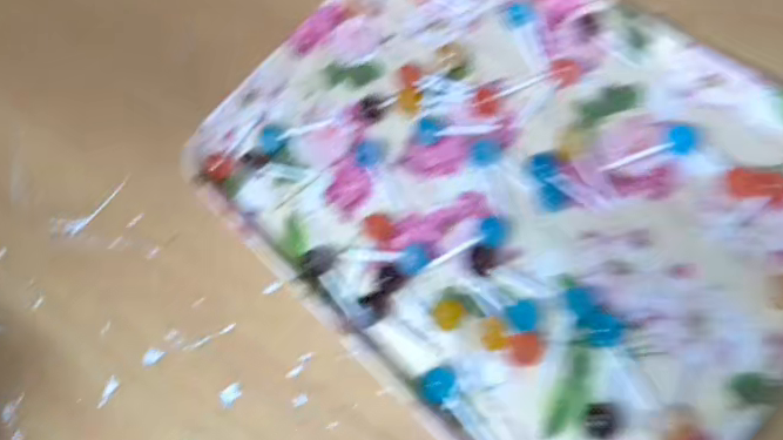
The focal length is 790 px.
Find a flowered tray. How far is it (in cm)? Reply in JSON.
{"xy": [573, 221], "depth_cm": 37.3}
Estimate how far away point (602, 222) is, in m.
0.369
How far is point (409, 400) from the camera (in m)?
0.357
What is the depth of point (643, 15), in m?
0.418
